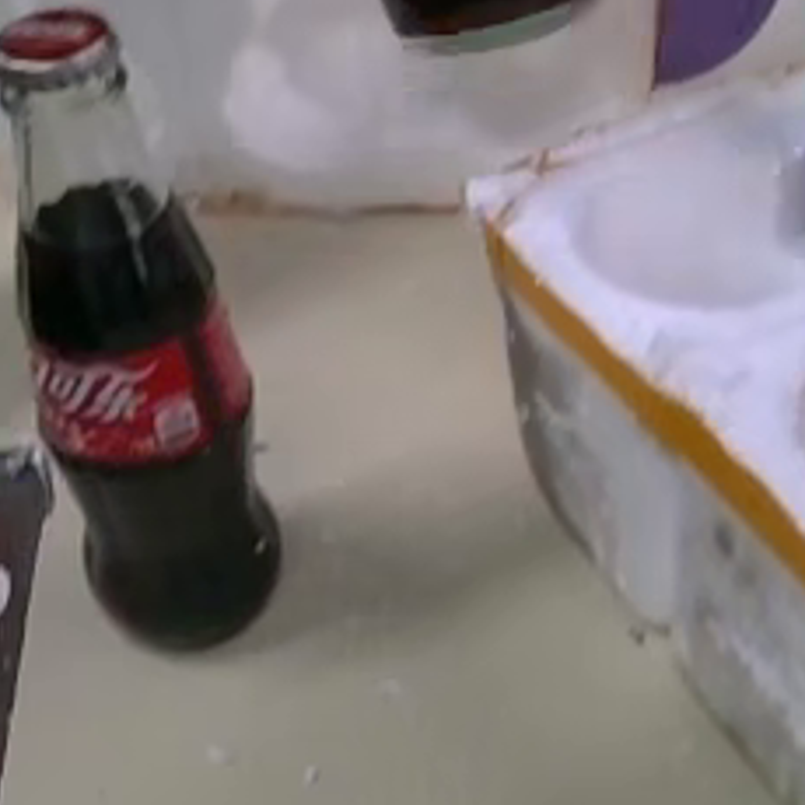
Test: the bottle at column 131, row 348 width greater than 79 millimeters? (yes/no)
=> No
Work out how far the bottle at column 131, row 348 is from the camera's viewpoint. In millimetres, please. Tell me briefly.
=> 316 millimeters, roughly.
